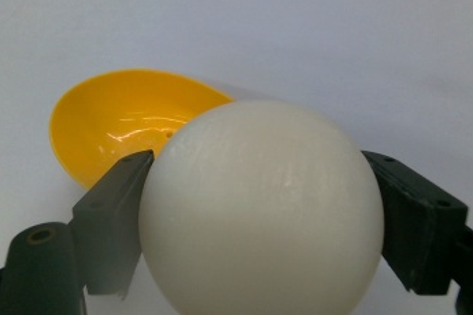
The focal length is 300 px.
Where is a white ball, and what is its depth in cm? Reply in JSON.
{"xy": [262, 223], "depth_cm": 6.4}
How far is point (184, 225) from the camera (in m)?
0.067
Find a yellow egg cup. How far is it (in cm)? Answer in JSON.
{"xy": [118, 114], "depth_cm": 17.8}
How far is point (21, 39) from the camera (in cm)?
27.7
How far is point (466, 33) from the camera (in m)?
0.211
